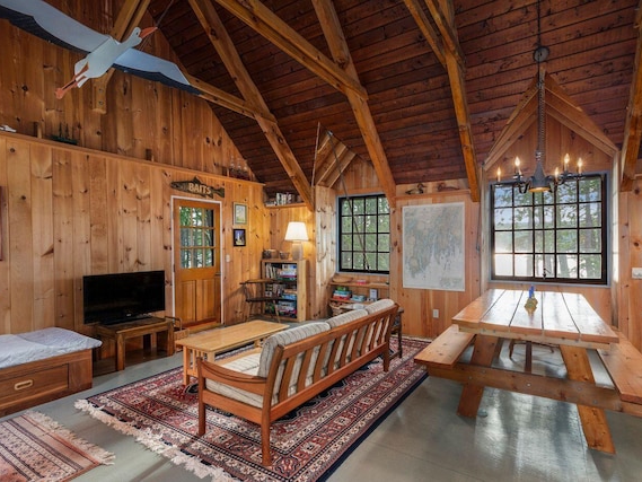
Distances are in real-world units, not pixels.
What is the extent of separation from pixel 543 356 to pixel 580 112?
2.89 meters

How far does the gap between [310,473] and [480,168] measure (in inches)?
163

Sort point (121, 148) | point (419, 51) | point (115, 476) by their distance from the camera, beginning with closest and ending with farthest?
point (115, 476) → point (419, 51) → point (121, 148)

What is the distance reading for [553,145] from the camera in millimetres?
4350

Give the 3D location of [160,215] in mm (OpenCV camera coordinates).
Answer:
(-2277, -370, 4960)

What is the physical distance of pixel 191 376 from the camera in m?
3.39

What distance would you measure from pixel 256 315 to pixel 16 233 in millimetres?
3695

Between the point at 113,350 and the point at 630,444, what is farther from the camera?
the point at 113,350

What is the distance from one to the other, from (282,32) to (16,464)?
3929mm

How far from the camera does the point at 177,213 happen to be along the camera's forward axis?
5.19 metres

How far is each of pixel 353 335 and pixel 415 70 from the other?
3025mm

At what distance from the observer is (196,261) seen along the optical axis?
217 inches

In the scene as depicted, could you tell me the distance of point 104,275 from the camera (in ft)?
13.4

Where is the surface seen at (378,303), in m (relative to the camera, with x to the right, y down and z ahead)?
(0.58, 0.62, 3.41)

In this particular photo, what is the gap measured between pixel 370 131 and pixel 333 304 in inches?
122

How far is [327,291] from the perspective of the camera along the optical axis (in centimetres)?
625

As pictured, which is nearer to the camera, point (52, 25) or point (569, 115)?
point (52, 25)

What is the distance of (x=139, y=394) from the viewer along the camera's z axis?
3.17m

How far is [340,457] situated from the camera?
2196 millimetres

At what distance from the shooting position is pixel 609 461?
211 cm

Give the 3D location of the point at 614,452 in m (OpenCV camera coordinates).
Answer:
(1.93, 1.39, 2.18)

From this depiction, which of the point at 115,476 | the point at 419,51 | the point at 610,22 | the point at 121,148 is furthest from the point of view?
the point at 121,148
